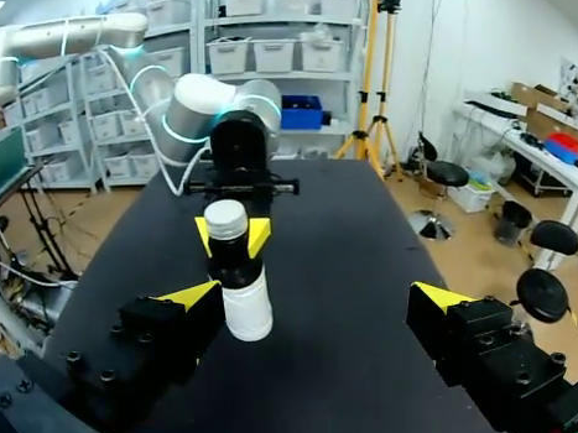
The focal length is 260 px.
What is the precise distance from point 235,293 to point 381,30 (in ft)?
7.496

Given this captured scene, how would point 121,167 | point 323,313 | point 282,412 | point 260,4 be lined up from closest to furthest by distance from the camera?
point 282,412 → point 323,313 → point 260,4 → point 121,167

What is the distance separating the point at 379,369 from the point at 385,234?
28.9cm

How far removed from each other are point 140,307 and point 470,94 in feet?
8.476

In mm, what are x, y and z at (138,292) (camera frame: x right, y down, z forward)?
(-263, 134, 384)

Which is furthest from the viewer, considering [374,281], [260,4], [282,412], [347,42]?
[347,42]

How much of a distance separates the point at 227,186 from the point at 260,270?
0.109 meters

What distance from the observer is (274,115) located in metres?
0.410

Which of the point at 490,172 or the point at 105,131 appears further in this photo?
the point at 490,172

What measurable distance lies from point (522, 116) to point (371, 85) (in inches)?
56.59

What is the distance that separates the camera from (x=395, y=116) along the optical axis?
7.321 ft

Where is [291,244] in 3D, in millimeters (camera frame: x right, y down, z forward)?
(4, 53, 493)

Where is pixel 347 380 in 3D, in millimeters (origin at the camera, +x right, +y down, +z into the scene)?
(65, 204, 271)

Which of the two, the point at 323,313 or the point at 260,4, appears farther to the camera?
the point at 260,4

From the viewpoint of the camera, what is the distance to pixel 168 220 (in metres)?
0.554

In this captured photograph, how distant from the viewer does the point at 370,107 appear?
2047 mm

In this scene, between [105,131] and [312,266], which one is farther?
[105,131]

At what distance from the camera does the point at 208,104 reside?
40.2 cm

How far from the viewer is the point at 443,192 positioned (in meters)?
1.629

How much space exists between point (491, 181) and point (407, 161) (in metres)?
0.935

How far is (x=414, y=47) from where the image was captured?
1.821m

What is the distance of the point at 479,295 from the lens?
3.873 feet

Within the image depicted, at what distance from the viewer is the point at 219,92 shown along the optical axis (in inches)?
16.39
